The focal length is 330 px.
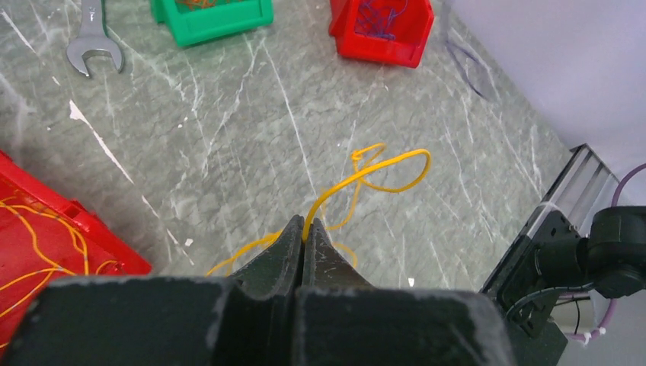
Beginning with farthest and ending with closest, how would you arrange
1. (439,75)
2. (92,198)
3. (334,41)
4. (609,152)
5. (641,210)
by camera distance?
(609,152) → (439,75) → (334,41) → (641,210) → (92,198)

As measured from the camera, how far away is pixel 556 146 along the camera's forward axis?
570 mm

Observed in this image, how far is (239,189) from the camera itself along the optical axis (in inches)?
13.42

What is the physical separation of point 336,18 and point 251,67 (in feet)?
0.446

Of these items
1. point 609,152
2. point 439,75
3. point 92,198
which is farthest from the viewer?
point 609,152

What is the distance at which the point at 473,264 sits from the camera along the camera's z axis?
16.44 inches

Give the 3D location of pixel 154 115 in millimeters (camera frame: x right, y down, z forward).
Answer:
(-172, -71, 334)

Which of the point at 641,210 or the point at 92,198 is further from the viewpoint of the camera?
the point at 641,210

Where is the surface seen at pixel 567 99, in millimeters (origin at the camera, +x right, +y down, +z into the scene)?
(435, -151, 575)

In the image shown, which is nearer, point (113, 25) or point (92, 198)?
point (92, 198)

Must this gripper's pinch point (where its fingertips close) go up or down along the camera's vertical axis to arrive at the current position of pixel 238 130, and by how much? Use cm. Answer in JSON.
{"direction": "up", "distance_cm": 7.8}

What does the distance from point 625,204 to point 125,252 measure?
765 millimetres

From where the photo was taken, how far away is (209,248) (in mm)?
311

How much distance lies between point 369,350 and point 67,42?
42.6 cm

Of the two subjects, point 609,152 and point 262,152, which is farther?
point 609,152

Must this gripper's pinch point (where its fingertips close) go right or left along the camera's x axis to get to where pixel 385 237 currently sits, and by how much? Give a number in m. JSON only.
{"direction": "right", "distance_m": 0.079}

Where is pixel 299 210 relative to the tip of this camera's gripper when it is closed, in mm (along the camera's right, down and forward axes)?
(-19, 10, 207)

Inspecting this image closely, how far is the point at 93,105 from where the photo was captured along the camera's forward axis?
1.037 feet

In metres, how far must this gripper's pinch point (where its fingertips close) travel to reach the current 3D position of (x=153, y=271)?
0.207

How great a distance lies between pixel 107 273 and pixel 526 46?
0.697 metres

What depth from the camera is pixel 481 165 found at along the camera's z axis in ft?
1.585

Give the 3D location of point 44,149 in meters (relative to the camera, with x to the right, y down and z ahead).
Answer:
(-0.247, -0.032, 0.289)

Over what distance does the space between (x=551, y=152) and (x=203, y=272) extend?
58.0 cm

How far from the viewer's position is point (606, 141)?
57.2cm

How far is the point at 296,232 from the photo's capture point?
0.119 m

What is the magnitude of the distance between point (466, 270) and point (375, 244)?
131 mm

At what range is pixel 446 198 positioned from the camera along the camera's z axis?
0.438 metres
